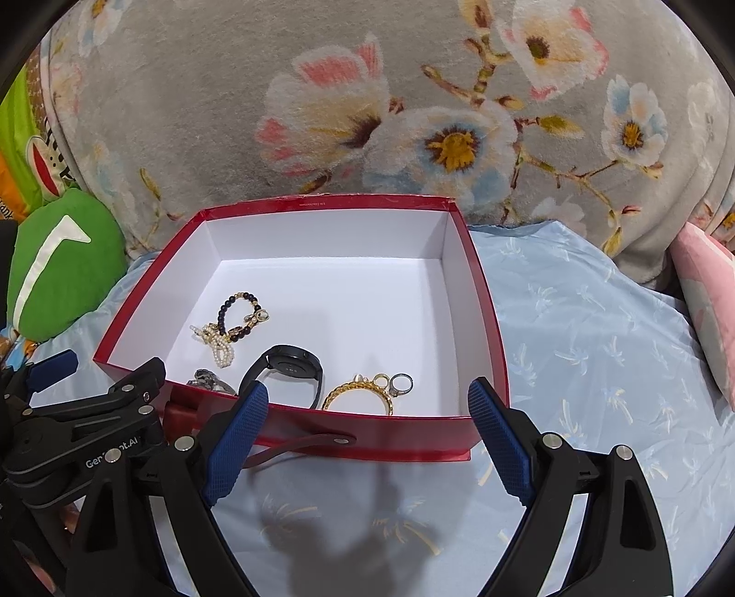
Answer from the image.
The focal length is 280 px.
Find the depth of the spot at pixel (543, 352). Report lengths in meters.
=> 0.278 m.
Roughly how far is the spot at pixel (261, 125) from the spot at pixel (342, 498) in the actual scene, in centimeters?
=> 41.4 cm.
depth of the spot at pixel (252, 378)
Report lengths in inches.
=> 8.9 in.
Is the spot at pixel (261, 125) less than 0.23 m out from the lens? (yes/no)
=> No.
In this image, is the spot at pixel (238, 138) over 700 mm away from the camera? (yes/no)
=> No.
